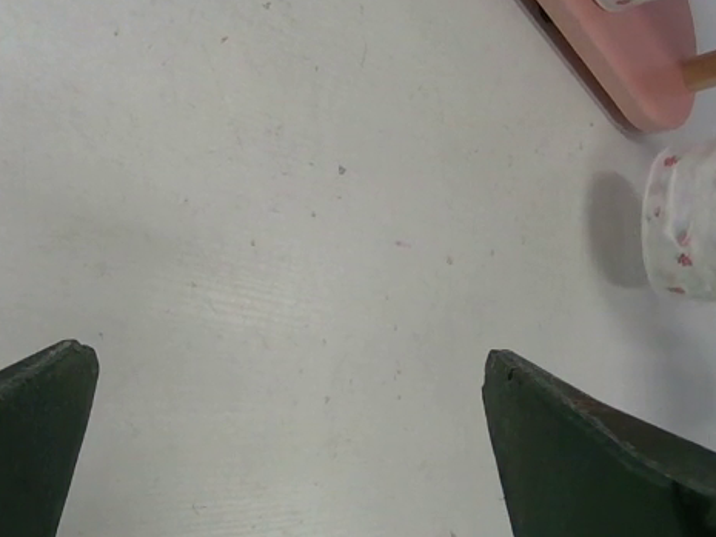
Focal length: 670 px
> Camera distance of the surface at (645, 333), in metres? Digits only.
0.571
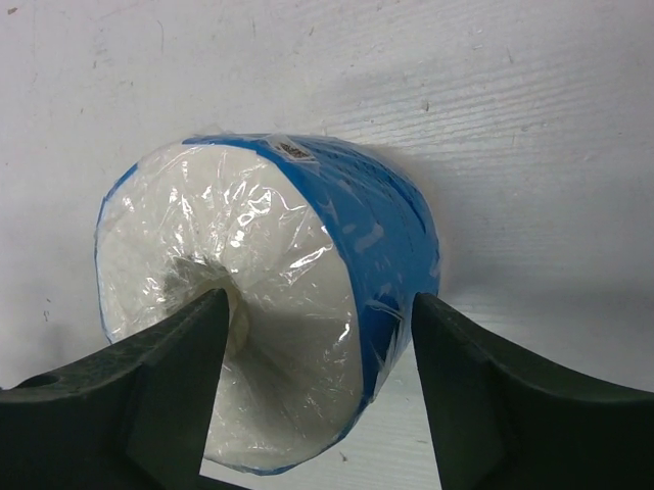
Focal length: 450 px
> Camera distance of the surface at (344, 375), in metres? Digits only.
0.121
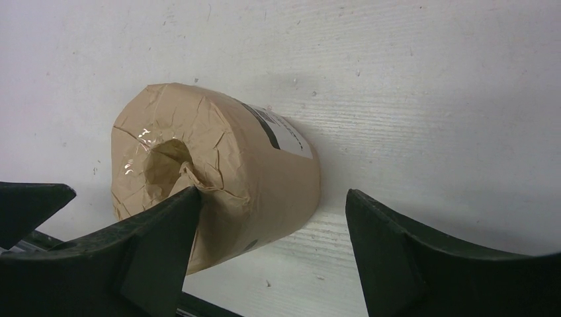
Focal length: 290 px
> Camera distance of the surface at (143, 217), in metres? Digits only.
0.099
